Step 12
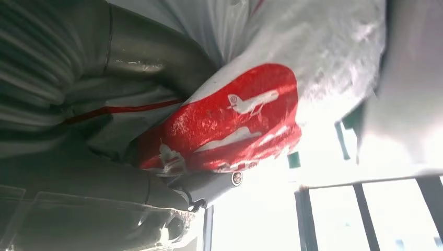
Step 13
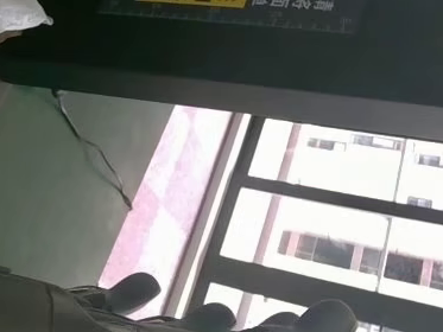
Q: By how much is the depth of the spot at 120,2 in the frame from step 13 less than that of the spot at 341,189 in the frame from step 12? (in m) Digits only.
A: 2.18
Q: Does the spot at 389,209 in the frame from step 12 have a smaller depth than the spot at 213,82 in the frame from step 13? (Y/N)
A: N.
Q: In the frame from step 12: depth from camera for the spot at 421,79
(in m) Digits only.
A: 0.22
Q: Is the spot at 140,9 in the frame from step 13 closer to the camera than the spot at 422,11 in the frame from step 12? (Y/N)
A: N.
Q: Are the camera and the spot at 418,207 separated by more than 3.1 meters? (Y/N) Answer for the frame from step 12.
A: N.
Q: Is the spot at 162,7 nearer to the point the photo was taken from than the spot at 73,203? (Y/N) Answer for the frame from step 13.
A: Y.
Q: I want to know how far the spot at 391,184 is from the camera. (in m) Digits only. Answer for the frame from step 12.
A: 2.42
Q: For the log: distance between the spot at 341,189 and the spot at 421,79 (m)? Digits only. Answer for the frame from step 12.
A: 2.75
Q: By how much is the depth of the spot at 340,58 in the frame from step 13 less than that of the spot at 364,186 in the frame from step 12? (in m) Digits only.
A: 2.19
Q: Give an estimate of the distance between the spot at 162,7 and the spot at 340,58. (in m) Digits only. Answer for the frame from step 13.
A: 0.14
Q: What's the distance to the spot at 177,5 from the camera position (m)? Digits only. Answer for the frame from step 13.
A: 0.38
